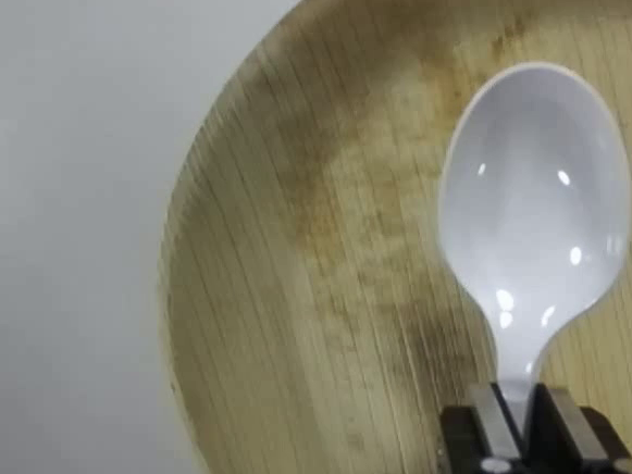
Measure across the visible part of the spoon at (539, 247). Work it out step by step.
Real span ≈ 4.1 cm
Endpoints: (443, 252), (627, 244)
Apparent span = sqrt((627 - 443)^2 + (252 - 244)^2) = 184 px
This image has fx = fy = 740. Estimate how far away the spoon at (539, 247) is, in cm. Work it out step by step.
Depth = focal length * real span / apparent span = 740 * 4.1 / 184 = 16.5 cm
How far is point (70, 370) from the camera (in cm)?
28.6
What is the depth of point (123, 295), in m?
0.27
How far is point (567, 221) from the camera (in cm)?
16.6
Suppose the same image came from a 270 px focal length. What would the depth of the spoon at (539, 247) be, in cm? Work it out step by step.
Depth = focal length * real span / apparent span = 270 * 4.1 / 184 = 6.0 cm
